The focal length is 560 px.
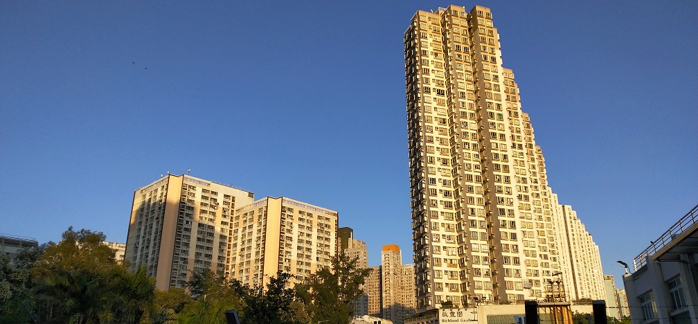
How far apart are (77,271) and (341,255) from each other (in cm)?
2964

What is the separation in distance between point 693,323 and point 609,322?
44458mm

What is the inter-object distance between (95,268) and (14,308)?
7.74 m

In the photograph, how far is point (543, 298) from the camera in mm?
79625

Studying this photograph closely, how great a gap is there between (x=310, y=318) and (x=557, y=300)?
2902cm

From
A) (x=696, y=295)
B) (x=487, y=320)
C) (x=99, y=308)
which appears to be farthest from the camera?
(x=487, y=320)

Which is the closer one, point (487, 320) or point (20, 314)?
point (20, 314)

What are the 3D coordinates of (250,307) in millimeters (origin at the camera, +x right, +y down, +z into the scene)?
(-6171, 9115, 35000)

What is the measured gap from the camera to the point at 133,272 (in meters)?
40.3

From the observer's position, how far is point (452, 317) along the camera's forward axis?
74875 mm

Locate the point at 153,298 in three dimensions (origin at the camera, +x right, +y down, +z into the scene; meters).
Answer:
(-12.79, 8.90, 36.59)

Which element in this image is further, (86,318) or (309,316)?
(309,316)

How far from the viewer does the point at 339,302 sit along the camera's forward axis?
59875mm

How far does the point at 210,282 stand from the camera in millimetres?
77000

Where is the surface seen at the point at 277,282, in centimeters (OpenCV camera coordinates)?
(-463, 776, 3616)

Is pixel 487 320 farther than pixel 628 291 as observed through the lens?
Yes

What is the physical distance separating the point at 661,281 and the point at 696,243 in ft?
16.4

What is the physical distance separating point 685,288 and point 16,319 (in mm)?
40912

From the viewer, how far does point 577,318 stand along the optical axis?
69500 mm

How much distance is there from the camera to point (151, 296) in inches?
1430

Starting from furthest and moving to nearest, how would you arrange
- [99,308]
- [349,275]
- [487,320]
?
[487,320], [349,275], [99,308]

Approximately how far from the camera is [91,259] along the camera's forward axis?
53.8 meters

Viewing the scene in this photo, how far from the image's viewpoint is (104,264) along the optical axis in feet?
178
